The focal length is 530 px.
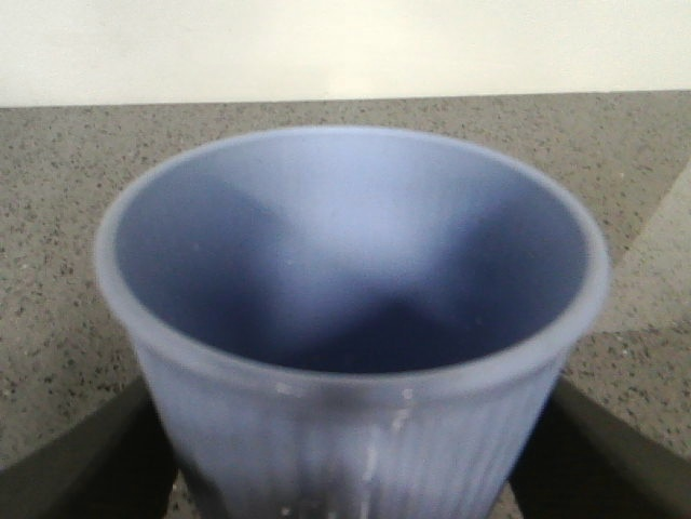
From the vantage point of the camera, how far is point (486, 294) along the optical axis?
0.351 feet

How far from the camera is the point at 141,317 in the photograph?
0.063 meters

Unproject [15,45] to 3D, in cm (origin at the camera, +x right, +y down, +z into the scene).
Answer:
(-17.6, -10.6, 28.0)

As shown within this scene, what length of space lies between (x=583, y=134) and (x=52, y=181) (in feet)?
0.928

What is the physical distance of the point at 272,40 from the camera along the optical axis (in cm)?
29.2

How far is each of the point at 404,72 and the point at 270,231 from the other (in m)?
0.229

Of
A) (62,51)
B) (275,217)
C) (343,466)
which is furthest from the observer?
(62,51)

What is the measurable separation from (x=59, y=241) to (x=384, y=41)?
197 millimetres

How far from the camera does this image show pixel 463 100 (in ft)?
1.050

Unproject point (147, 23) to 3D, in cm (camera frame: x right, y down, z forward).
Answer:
(-10.6, -11.8, 27.9)

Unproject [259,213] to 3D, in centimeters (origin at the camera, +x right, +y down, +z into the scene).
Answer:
(-1.9, -0.7, 11.2)

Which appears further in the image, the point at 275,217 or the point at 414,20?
the point at 414,20

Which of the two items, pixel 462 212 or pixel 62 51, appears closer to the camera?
pixel 462 212

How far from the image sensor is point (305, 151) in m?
0.112

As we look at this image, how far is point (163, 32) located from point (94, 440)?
10.16 inches

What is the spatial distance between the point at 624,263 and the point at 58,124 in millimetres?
294

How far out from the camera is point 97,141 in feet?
0.916

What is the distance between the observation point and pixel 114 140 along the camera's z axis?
0.281m

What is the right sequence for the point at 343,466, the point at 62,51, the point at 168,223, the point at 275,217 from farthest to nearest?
the point at 62,51, the point at 275,217, the point at 168,223, the point at 343,466

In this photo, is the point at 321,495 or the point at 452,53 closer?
the point at 321,495

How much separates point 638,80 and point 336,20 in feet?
0.635

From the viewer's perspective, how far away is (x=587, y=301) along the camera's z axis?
2.72 inches

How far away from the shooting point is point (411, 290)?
0.121 metres
